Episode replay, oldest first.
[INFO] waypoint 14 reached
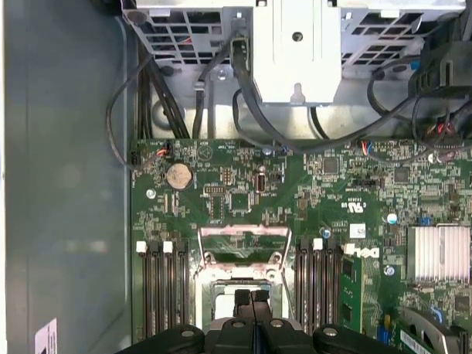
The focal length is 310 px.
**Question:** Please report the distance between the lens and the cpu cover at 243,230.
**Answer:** approx. 249mm

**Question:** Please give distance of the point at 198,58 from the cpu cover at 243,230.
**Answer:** approx. 142mm

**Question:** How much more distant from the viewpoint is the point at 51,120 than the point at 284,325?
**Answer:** approx. 29mm

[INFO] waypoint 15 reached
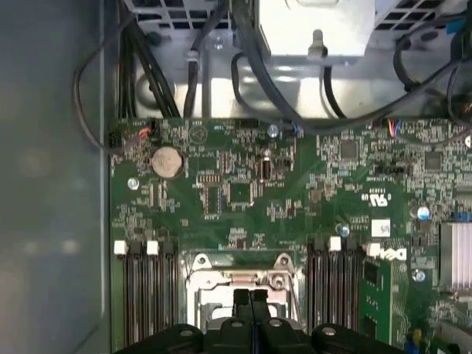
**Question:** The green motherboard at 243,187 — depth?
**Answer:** approx. 208mm

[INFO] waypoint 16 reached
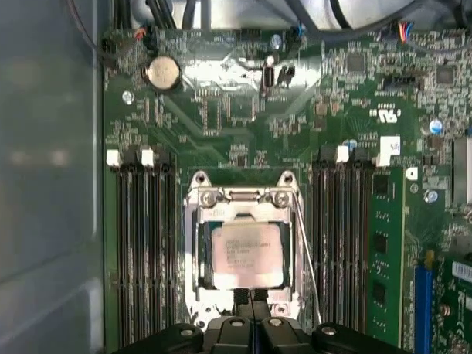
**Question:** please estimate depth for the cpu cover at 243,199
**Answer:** approx. 191mm

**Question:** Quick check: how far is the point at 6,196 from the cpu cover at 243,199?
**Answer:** approx. 120mm

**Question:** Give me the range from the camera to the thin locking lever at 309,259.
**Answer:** approx. 194mm

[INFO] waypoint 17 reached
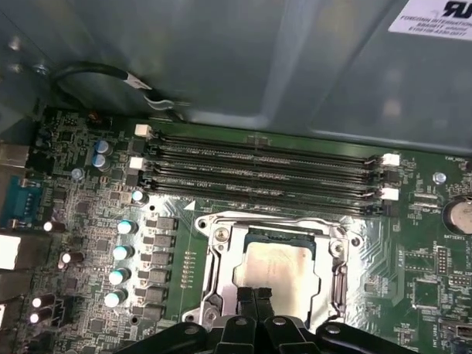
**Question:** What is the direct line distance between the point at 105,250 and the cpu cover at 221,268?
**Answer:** approx. 71mm

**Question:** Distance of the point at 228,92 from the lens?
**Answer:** approx. 159mm

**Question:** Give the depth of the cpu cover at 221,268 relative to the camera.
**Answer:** approx. 177mm

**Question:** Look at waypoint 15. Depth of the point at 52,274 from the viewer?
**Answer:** approx. 145mm

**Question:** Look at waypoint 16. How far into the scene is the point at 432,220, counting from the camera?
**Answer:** approx. 197mm

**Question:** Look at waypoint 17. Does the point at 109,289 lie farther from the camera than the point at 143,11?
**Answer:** yes

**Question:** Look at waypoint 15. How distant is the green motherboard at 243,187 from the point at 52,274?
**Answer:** approx. 120mm

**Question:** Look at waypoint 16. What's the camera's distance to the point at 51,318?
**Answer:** approx. 144mm

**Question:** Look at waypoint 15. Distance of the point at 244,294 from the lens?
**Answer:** approx. 145mm

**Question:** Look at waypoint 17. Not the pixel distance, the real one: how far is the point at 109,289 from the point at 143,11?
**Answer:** approx. 149mm

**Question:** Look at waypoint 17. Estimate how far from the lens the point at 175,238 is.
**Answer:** approx. 185mm

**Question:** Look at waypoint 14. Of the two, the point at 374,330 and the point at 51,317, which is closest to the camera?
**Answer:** the point at 51,317

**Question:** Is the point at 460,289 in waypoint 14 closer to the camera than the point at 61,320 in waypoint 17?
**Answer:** no

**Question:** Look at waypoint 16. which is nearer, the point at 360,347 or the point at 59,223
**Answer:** the point at 360,347

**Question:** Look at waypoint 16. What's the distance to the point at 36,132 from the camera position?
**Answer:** approx. 133mm

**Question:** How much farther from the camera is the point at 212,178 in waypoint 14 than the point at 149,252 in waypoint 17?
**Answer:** 67mm

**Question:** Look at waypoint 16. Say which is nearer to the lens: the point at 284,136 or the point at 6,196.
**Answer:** the point at 6,196

